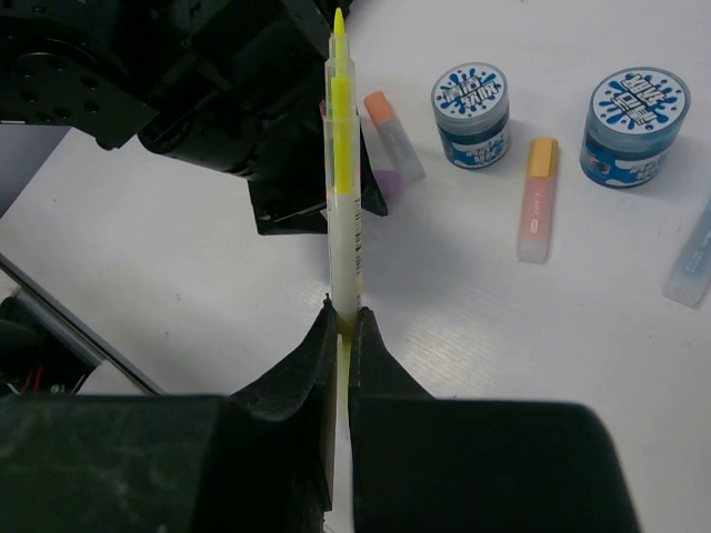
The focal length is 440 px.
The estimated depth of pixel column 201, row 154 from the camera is 25.1 cm.
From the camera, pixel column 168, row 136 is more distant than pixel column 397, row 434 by 20.5 cm.
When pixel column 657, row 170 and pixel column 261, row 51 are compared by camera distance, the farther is pixel column 657, row 170.
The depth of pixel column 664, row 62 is 39.2 cm.
